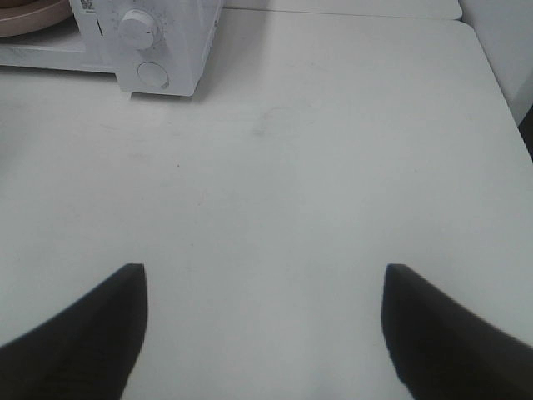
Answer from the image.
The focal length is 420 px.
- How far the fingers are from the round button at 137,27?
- It measures 38.8 cm.
